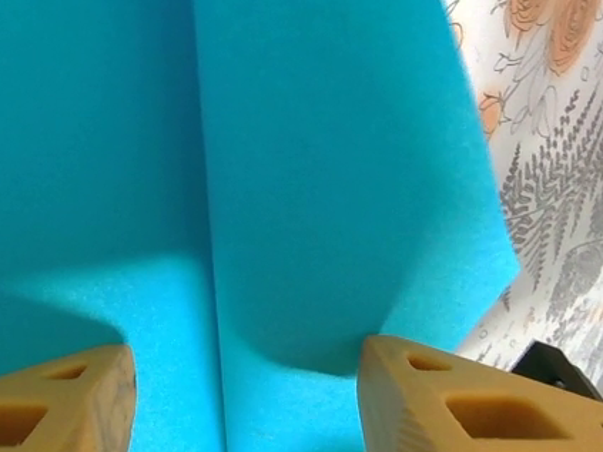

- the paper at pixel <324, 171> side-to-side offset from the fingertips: Right: 1.1 cm
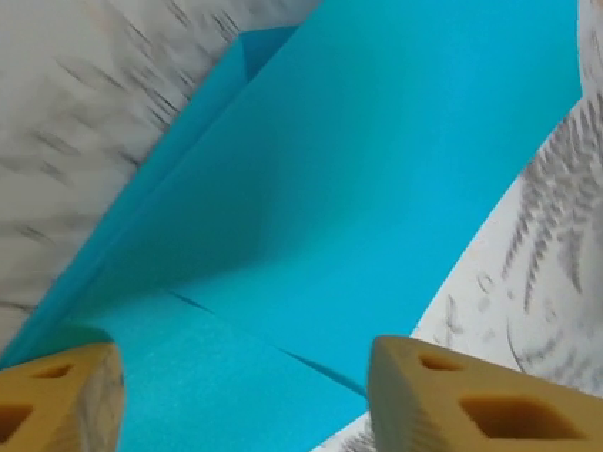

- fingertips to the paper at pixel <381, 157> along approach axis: 3.6 cm
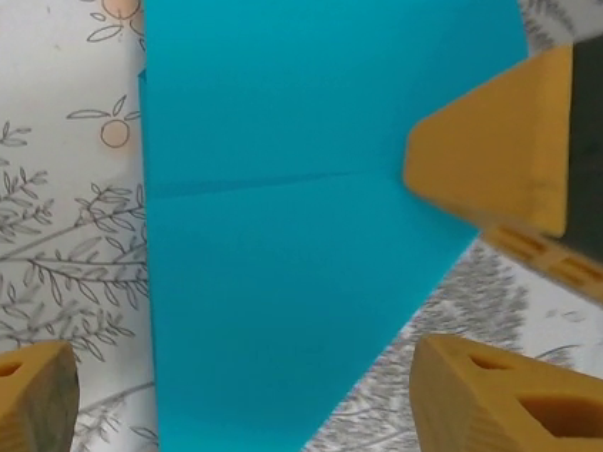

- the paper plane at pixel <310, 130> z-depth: 14.1 cm
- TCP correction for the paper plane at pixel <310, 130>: Right: 1.7 cm, then up: 1.7 cm
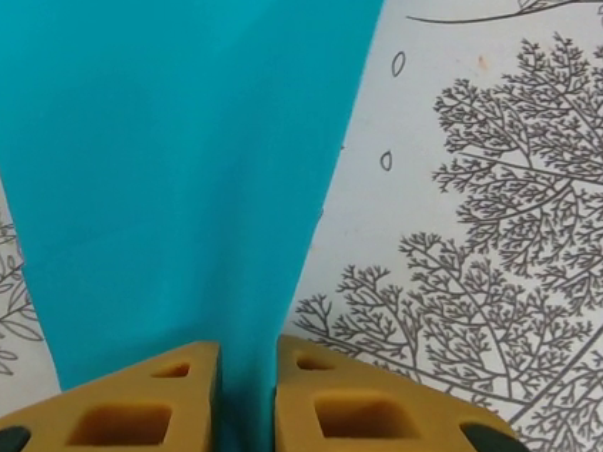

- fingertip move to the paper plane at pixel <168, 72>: Left: 1.5 cm, then up: 3.8 cm, then forward: 4.1 cm
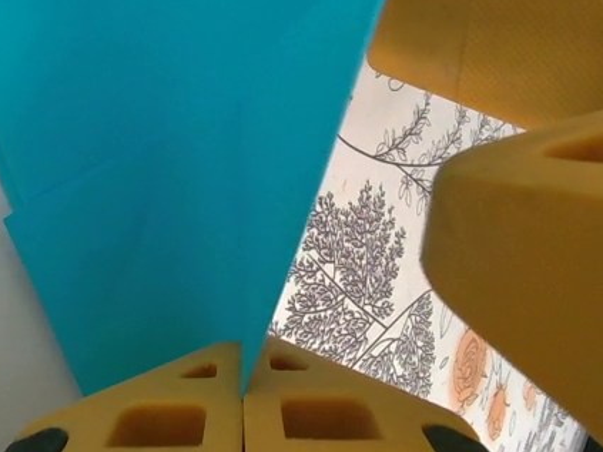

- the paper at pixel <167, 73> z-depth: 7.9 cm
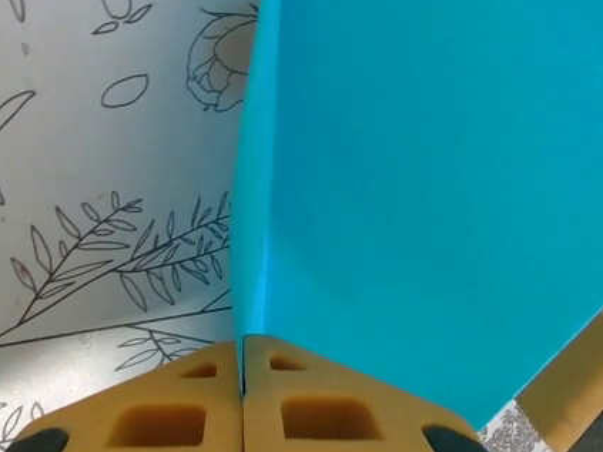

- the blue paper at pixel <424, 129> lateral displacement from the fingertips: Right: 3.1 cm
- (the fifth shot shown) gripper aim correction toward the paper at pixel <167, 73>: Left: 1.1 cm, then up: 4.8 cm
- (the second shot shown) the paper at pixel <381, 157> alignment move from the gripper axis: Right: 2.9 cm, then up: 2.2 cm
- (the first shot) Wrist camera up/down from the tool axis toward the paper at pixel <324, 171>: Up
